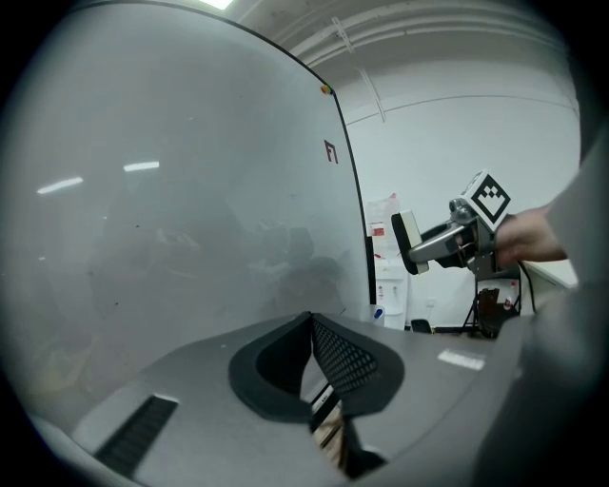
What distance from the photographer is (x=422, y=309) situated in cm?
109.4

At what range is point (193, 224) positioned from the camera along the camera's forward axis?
11.9 centimetres

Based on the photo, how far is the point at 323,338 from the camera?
0.086 metres

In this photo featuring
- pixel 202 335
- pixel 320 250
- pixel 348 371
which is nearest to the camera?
pixel 348 371

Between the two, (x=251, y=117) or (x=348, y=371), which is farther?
(x=251, y=117)

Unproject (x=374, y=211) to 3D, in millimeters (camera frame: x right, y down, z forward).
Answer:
(516, -242, 1026)

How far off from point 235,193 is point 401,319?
1.391 meters

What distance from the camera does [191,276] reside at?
4.55 inches

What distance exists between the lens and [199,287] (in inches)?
4.73

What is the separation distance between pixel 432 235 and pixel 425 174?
1144mm

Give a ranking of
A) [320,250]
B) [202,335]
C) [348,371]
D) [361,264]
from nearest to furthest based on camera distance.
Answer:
[348,371] < [202,335] < [320,250] < [361,264]

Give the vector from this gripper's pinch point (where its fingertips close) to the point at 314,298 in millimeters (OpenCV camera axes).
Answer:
(6, 49, 147)

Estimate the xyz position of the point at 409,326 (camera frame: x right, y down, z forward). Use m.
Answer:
(1.045, 0.852, 1.154)

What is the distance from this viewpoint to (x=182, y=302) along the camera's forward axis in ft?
0.347

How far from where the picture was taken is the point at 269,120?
18.8cm

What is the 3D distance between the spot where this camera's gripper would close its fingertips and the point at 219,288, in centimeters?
10.5

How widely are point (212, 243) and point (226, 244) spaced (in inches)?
0.61

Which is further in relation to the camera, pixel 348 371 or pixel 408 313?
pixel 408 313

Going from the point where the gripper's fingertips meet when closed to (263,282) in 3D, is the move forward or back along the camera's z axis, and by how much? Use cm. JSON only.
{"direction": "forward", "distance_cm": 6.8}

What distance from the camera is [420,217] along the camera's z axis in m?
1.011

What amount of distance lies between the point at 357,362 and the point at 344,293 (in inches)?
12.00

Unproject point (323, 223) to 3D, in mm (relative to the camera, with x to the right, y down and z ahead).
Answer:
(32, -40, 284)

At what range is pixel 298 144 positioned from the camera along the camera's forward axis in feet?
0.780

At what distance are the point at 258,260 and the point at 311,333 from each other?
0.111 metres

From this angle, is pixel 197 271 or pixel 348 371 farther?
pixel 197 271

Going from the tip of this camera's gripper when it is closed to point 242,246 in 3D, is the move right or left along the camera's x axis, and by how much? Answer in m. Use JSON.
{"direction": "left", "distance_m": 0.083}

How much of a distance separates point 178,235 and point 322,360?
162 millimetres
